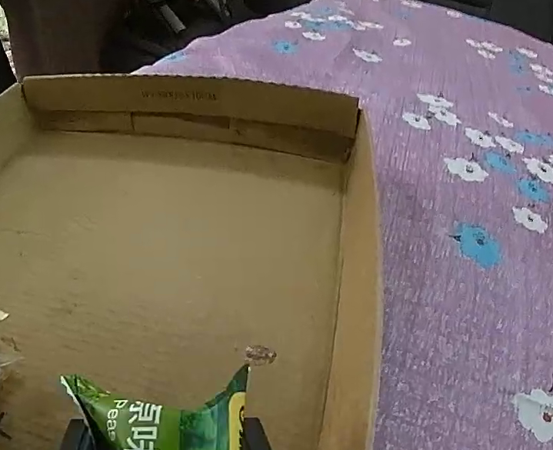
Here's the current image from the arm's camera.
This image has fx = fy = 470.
Work out whether pixel (401, 367) or pixel (42, 87) is the more distant one.
pixel (42, 87)
Of pixel (519, 225) and pixel (353, 30), which sits deeper in the scene?
pixel (353, 30)
At what distance from the camera does pixel (184, 286) appear in mm?
179
Between pixel (353, 30) and pixel (171, 214), how far is it in mm?
333
